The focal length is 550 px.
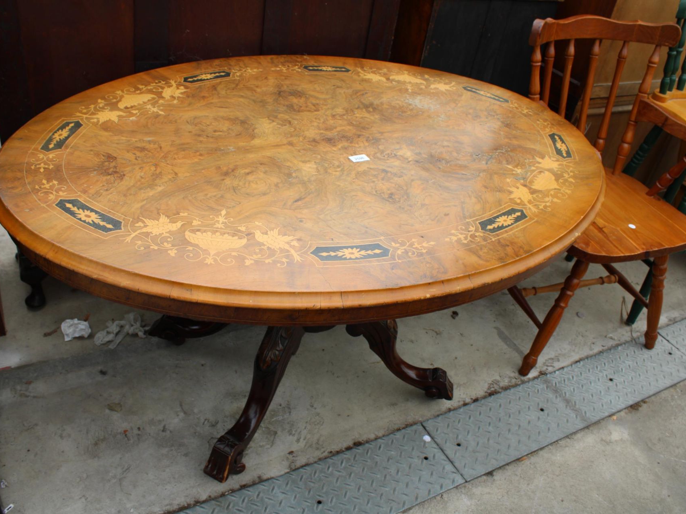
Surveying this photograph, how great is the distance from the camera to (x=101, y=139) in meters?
1.40

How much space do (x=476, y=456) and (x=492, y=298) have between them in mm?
915

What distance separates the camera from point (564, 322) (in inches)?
98.9

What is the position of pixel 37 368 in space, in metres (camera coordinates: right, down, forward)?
(-1.07, 0.39, 1.90)

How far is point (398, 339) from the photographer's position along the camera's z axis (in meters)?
2.27

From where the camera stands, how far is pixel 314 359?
2117 mm

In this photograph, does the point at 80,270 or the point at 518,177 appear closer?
the point at 80,270

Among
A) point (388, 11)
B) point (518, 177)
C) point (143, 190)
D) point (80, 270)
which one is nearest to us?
point (80, 270)

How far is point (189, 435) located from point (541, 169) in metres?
1.35

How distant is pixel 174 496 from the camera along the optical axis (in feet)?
5.16

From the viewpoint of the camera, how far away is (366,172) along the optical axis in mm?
1442

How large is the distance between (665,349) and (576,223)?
1.50 m

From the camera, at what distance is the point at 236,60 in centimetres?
203

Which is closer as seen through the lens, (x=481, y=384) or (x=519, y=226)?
(x=519, y=226)

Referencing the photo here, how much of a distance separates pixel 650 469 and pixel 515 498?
54cm

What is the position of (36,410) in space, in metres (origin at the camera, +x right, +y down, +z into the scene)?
(-0.99, 0.50, 1.75)

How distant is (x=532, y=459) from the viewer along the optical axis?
1866mm

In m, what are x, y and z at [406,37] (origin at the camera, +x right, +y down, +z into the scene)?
(0.32, -1.13, 2.81)

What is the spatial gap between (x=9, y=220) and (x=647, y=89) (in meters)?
2.24

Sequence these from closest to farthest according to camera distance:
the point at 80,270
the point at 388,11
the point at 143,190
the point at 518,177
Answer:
1. the point at 80,270
2. the point at 143,190
3. the point at 518,177
4. the point at 388,11

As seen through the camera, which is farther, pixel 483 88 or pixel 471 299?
pixel 483 88

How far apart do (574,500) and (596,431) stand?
1.14 feet

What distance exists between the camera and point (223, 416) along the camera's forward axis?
1.84 metres
